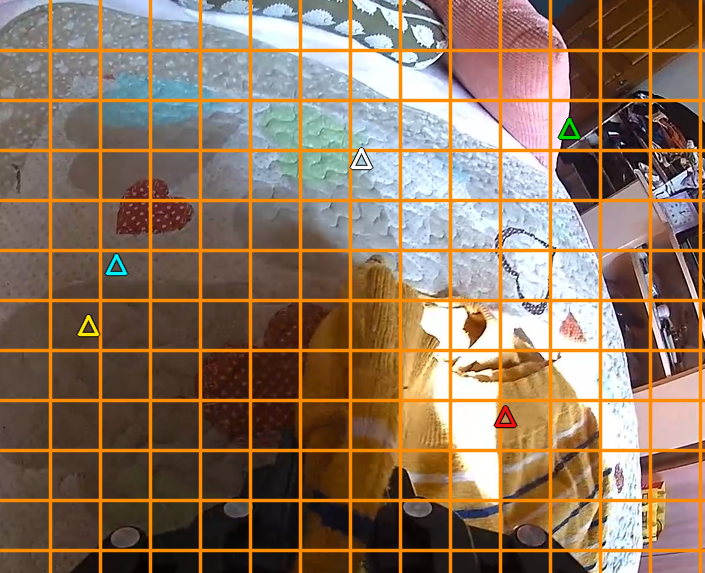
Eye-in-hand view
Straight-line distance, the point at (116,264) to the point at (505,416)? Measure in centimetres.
26 centimeters
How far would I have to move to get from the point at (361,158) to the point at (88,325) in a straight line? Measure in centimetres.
25 centimeters
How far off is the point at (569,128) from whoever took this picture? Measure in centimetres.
205 centimeters
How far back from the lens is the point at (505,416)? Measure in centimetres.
23 centimeters
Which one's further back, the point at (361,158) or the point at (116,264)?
the point at (361,158)
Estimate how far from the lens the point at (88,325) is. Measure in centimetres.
14 centimeters
